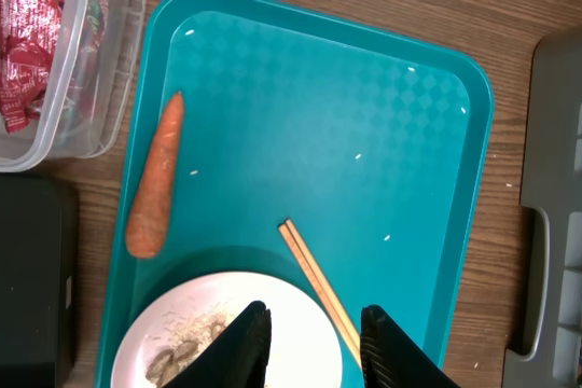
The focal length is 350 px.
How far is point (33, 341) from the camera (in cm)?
27.2
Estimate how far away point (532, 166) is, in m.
0.339
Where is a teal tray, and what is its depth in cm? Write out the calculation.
Location: (293, 128)
Edge pixels: (122, 184), (468, 235)
Apparent size = sqrt((468 - 122)**2 + (235 - 184)**2) = 350 px
Real size ~ 29.9 cm
Depth = focal length * real size / apparent size = 350 * 29.9 / 350 = 29.9 cm
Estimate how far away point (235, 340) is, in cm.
7.0
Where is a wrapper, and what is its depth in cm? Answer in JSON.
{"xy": [19, 54], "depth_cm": 22.0}
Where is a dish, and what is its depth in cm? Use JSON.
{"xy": [186, 334], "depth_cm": 28.6}
